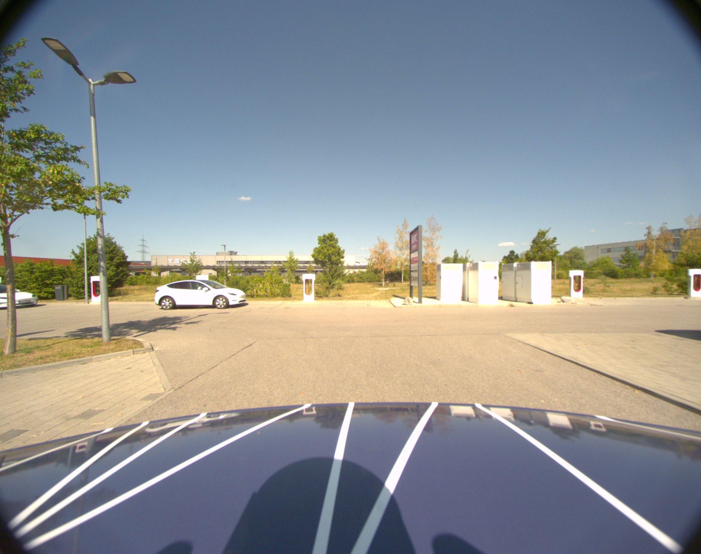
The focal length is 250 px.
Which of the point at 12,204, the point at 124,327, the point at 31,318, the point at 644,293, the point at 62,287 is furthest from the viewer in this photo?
the point at 644,293

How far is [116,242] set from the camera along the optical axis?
22.6 meters

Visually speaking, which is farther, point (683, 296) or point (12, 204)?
point (683, 296)

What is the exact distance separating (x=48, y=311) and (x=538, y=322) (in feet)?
80.0

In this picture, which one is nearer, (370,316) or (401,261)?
(370,316)

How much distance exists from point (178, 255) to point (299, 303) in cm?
8208

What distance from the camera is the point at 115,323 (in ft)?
31.7

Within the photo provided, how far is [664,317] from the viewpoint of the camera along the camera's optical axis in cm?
929

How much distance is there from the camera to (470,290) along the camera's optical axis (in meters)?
14.1

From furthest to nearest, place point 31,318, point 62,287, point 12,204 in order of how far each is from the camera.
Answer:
point 62,287 → point 31,318 → point 12,204

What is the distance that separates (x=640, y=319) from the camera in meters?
8.98

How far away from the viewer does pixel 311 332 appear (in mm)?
7531

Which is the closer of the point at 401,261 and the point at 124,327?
the point at 124,327

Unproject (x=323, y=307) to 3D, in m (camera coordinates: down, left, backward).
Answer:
(1.61, 1.68, -14.50)

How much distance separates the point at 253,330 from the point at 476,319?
800cm

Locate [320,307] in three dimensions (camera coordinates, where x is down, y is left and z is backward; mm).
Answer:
(1622, 1870, -14485)

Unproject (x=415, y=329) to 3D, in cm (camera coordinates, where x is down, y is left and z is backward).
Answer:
(152, -193, -748)

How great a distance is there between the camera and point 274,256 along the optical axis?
79.7 m

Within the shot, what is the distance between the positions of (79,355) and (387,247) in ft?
97.2

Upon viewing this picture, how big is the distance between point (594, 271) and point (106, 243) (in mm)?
67424

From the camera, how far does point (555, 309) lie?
1235cm

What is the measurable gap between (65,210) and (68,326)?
746 cm

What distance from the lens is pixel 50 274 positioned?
19272mm
